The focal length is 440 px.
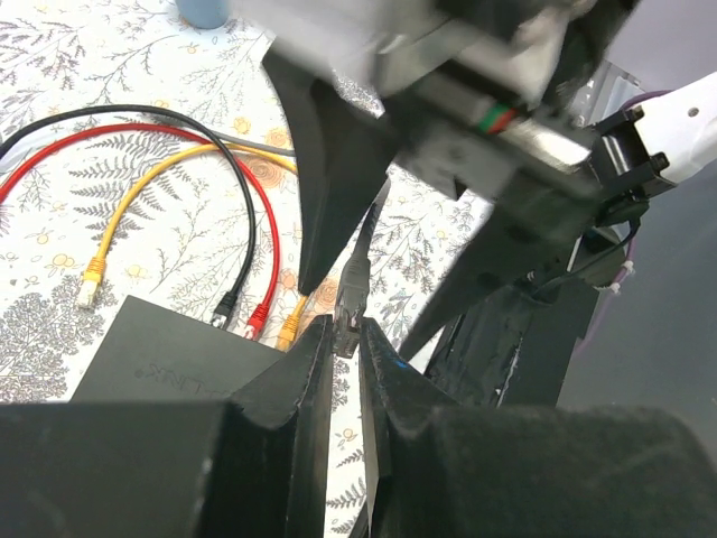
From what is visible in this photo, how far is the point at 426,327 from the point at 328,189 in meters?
0.068

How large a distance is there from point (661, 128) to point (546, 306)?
193 mm

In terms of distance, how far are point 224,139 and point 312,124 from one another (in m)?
0.320

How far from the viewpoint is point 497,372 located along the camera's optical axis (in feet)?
1.392

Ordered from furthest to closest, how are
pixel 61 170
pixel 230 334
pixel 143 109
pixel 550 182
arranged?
pixel 143 109 > pixel 61 170 > pixel 230 334 > pixel 550 182

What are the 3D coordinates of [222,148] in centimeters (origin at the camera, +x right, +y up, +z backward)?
(-12.5, 12.2, -42.9)

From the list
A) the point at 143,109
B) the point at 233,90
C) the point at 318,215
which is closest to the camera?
the point at 318,215

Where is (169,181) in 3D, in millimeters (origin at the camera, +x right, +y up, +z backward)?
(-170, 87, -414)

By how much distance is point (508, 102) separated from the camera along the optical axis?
0.114 m

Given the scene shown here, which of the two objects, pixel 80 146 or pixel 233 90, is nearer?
pixel 80 146

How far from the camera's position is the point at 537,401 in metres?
0.422

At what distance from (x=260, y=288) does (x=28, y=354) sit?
18.7 cm

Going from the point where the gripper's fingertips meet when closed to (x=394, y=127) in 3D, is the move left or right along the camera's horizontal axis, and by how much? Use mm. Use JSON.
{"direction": "right", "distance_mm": 19}

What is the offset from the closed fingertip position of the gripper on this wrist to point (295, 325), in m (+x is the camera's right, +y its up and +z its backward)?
(-0.046, -0.027, -0.232)

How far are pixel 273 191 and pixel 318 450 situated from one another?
0.372 meters

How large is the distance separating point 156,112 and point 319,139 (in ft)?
1.122

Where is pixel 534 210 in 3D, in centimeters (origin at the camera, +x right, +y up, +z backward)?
(5.0, 1.7, -11.8)

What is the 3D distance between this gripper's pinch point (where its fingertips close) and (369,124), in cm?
7.6

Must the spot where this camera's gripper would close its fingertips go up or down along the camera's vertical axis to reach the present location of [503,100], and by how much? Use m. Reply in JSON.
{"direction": "up", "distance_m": 0.063}

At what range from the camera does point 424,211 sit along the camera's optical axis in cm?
46.6

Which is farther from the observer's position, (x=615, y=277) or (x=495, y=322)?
(x=615, y=277)

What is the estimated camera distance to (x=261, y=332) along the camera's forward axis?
0.386m

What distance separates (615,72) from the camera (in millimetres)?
613

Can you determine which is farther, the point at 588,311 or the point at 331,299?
the point at 588,311

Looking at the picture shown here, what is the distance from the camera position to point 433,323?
0.576 ft

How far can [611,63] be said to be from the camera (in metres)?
0.615

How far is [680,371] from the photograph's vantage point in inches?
18.53
